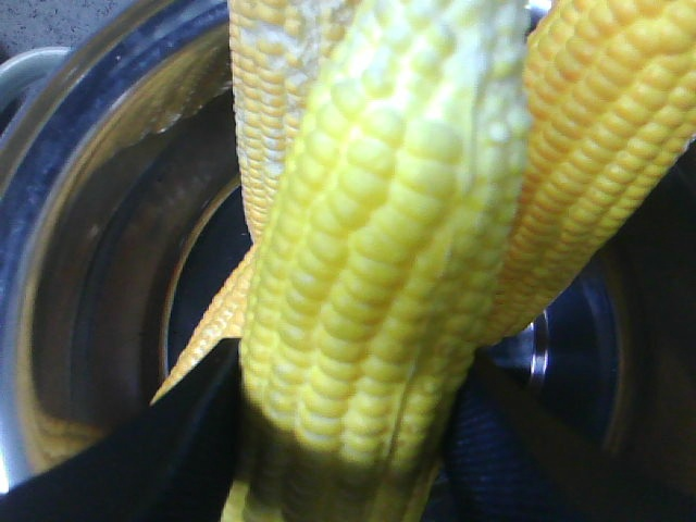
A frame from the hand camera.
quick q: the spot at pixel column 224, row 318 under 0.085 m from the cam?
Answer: no
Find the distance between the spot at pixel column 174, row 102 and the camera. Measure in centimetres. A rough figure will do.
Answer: That's 20 cm.
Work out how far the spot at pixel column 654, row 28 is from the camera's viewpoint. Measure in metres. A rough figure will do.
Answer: Estimated at 0.09 m.
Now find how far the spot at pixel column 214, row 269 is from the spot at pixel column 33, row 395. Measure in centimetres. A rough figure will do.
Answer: It comes to 8 cm.
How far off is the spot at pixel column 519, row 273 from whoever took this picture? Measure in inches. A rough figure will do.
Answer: Close to 5 in.
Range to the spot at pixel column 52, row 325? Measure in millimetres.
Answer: Roughly 179 mm.
